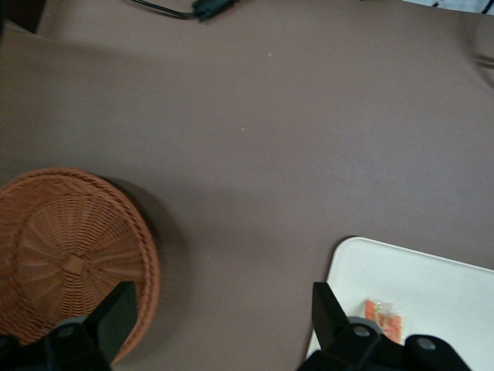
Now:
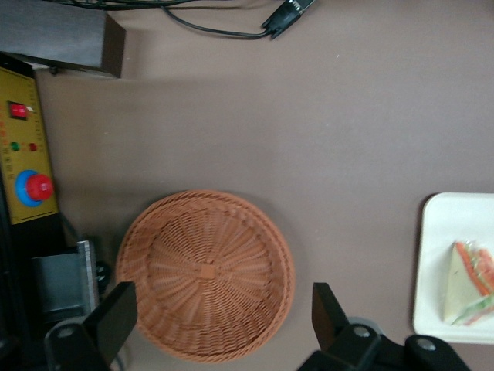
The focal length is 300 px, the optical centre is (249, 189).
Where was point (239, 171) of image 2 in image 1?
[137, 160]
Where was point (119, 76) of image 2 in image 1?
[34, 32]
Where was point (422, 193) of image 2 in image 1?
[340, 232]
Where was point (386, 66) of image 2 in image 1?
[322, 76]
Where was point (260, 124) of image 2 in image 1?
[170, 113]
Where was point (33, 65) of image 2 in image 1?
out of view
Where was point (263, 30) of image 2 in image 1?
[192, 10]
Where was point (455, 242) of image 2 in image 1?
[366, 299]
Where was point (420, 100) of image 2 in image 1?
[355, 123]
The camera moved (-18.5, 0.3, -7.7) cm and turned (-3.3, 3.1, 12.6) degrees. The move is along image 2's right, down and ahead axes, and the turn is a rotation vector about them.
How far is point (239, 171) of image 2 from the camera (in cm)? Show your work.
In image 1: (137, 160)
Lens distortion: small
Corrected for the turn = (137, 160) rotated by (3.3, -3.1, -12.6) degrees = (112, 169)
Disparity in x = 112 - 239 = -127 px
Pixels from centre = 112 - 249 = -137 px
Depth = (focal length · move right - pixels from centre · move ahead) / disparity = (300 · (-18.5) - (-137) · (-7.7)) / (-127) = (-5550 - 1054.9) / (-127) = -6604.9 / (-127) = 52.0 cm
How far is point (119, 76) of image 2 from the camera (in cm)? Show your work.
In image 1: (34, 32)
Lens distortion: small
Corrected for the turn = (34, 32) rotated by (3.3, -3.1, -12.6) degrees = (-32, 59)
Disparity in x = -32 - 119 = -151 px
Pixels from centre = -32 - 249 = -281 px
Depth = (focal length · move right - pixels from centre · move ahead) / disparity = (300 · (-18.5) - (-281) · (-7.7)) / (-151) = (-5550 - 2163.7) / (-151) = -7713.7 / (-151) = 51.1 cm
